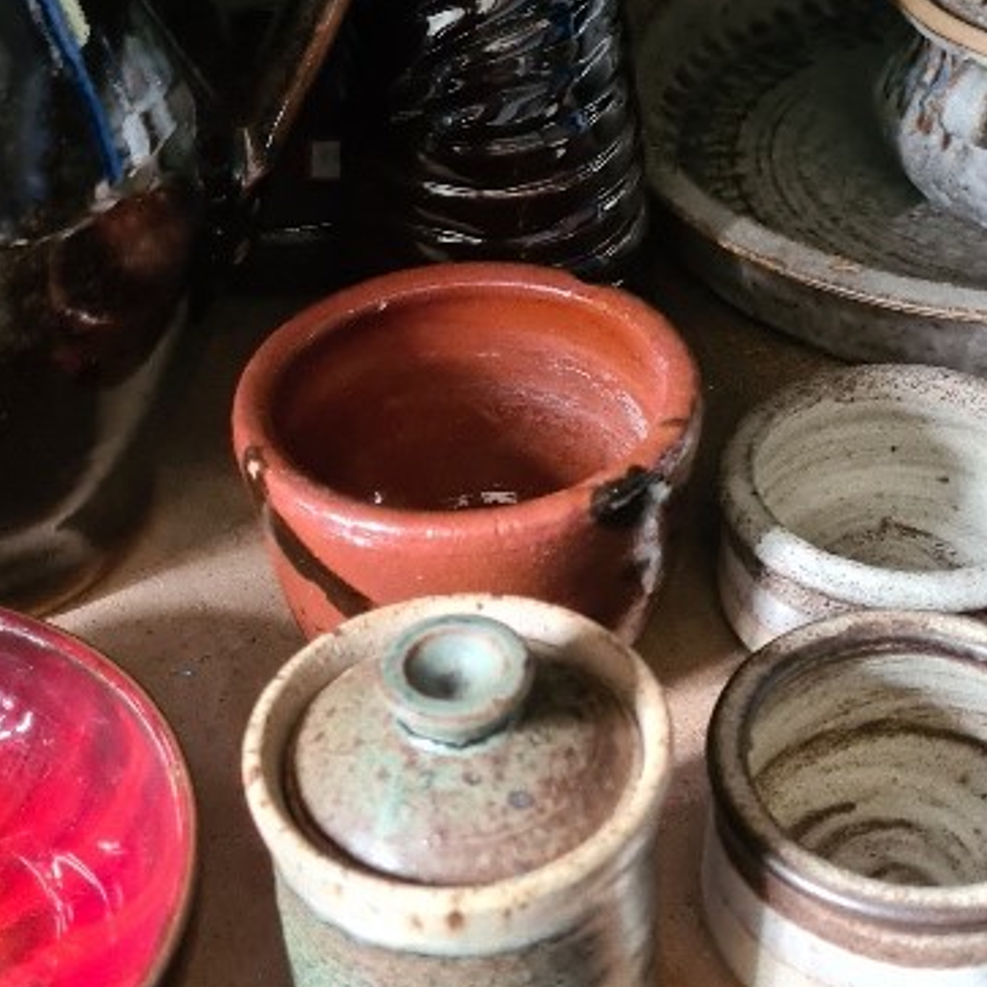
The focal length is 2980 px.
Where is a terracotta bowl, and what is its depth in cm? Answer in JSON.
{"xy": [466, 444], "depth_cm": 81.3}
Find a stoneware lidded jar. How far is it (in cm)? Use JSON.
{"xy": [469, 874], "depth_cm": 63.3}
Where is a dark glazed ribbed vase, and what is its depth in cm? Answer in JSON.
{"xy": [493, 66], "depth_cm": 82.4}
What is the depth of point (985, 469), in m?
0.845
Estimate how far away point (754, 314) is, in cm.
90.9
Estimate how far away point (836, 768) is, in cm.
75.5
